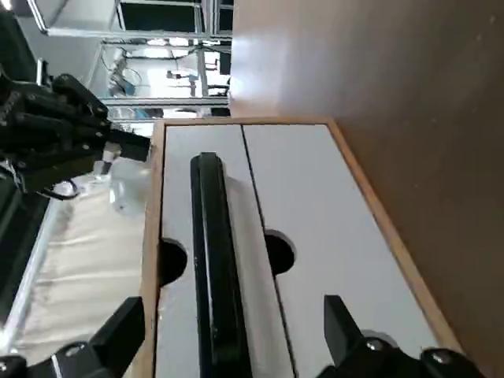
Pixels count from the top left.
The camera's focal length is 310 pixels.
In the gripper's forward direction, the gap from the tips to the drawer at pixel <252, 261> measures 73 millimetres.
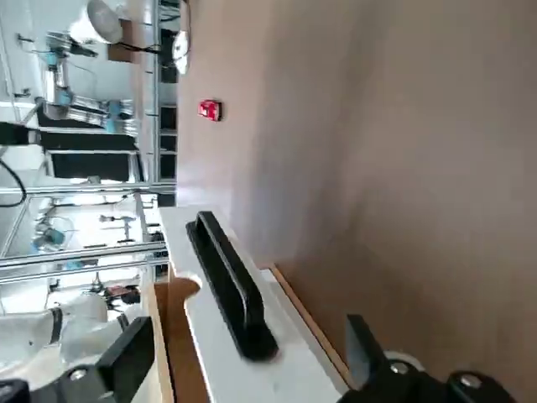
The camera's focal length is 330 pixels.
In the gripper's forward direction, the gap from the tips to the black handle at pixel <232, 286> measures 117 millimetres.
